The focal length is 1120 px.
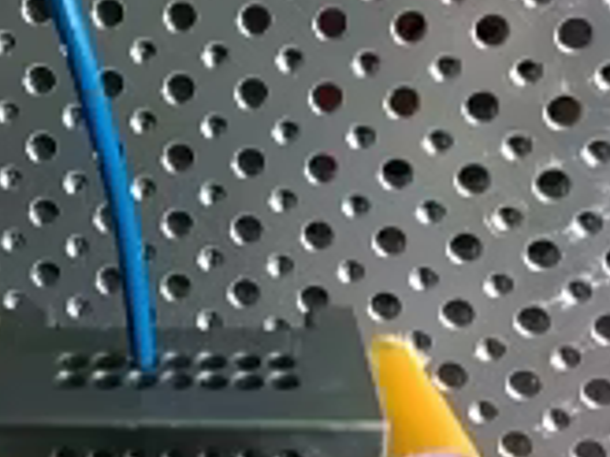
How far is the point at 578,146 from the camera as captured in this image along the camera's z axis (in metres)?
0.30

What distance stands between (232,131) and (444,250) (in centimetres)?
6.7

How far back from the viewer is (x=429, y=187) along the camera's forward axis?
12.22 inches

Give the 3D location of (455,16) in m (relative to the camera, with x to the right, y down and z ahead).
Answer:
(0.038, -0.054, 0.293)

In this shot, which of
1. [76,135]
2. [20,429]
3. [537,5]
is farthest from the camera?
[76,135]

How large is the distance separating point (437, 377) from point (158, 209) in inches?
3.70

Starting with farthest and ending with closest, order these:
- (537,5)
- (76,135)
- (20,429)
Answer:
(76,135) > (537,5) > (20,429)

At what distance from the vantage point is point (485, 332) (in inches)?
12.81

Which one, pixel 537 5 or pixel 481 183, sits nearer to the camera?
pixel 537 5

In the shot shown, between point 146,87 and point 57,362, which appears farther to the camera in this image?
point 146,87

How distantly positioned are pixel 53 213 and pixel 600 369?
0.16 m

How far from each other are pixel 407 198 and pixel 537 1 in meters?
0.06

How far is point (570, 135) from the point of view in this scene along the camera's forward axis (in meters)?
0.30

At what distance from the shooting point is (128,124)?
31.0 centimetres

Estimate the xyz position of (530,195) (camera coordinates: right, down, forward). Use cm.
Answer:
(5.9, -0.9, 30.9)

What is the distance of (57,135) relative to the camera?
1.026 feet

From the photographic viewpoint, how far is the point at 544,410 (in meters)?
0.33

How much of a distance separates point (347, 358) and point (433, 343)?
21.5cm

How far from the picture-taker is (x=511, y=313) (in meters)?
0.32

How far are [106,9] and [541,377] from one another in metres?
0.16

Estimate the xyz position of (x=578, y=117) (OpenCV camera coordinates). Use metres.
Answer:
(0.070, -0.029, 0.302)

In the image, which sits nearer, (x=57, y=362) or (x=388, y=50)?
(x=57, y=362)

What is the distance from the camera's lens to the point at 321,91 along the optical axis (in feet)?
1.00
